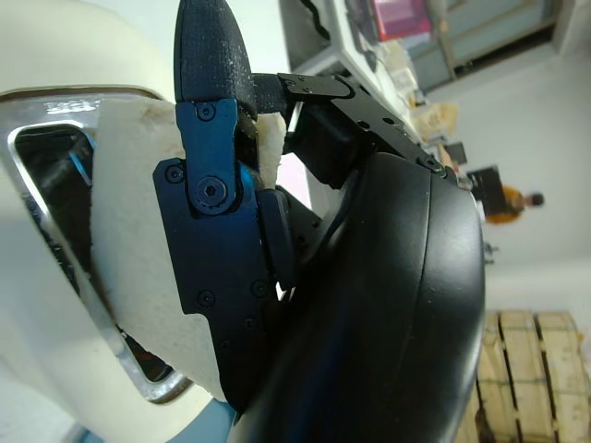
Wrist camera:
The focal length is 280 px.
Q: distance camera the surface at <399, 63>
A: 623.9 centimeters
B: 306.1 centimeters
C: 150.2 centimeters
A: C
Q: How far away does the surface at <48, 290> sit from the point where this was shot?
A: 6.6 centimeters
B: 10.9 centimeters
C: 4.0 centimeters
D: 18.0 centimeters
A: B
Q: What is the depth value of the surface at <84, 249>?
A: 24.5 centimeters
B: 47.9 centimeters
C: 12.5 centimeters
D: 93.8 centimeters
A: C
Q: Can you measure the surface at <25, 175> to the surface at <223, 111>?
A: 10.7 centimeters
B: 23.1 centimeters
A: A
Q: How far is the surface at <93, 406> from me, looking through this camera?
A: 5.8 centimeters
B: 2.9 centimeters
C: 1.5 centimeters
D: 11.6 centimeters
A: D
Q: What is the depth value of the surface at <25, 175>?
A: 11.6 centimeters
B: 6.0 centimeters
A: A
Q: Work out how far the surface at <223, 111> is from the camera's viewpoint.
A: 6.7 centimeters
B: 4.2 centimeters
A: A
